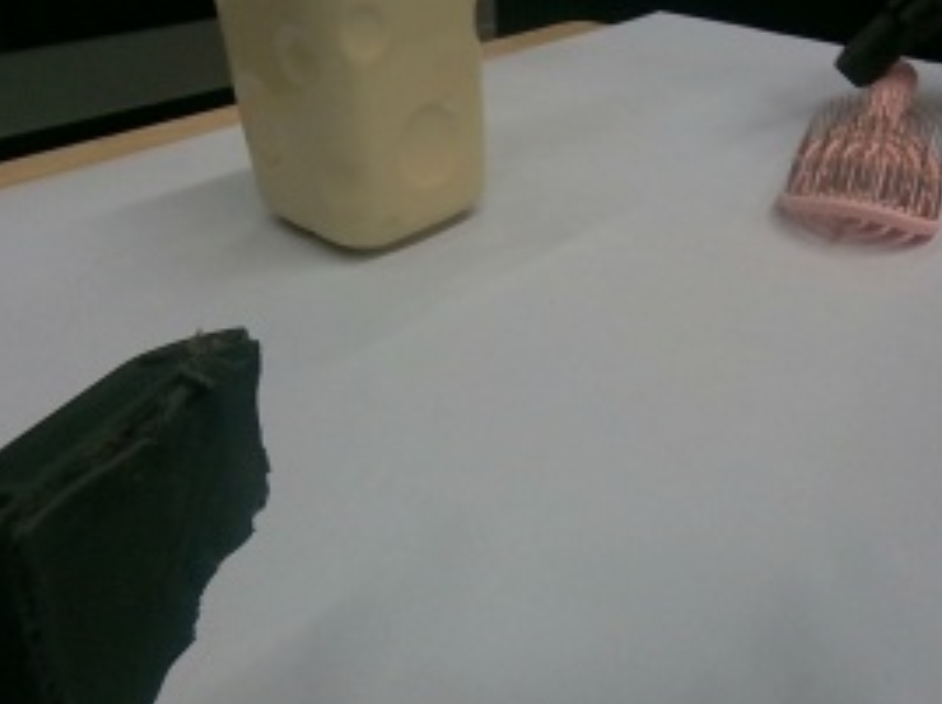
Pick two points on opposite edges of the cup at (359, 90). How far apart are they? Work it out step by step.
Actual size ≈ 9.8 cm
Opposite edges: (236, 97), (481, 84)
Size in the image = √((481 − 236)² + (97 − 84)²) = 245 px
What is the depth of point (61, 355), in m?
0.257
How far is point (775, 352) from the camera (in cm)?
26.7
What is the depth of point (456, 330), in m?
0.275
